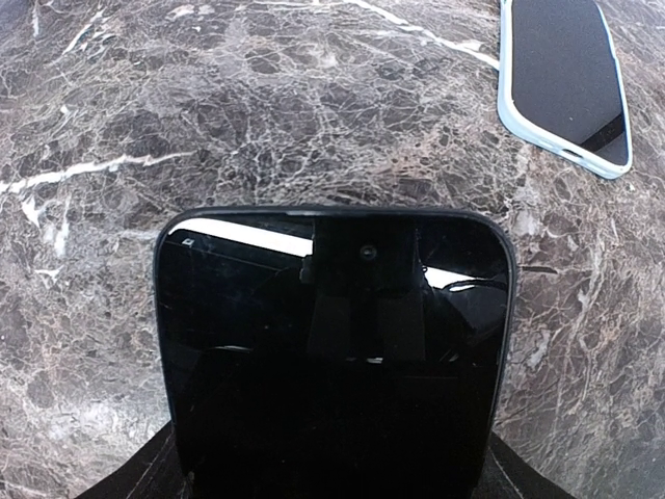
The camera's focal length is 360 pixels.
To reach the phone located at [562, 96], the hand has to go right.
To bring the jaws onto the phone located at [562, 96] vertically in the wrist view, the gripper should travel 96 mm up.
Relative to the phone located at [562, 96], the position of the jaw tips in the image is lower.
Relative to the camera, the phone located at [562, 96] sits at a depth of 129 mm.
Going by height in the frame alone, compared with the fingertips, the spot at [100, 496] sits lower.
